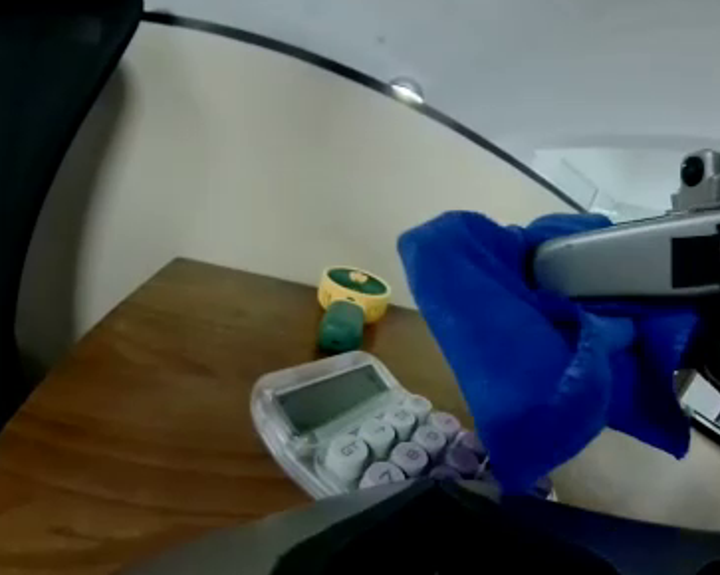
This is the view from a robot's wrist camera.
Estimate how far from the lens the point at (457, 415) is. 212 mm.
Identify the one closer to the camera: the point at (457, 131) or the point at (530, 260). The point at (530, 260).
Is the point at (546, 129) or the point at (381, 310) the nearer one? The point at (381, 310).
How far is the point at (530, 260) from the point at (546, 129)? 3643 mm.
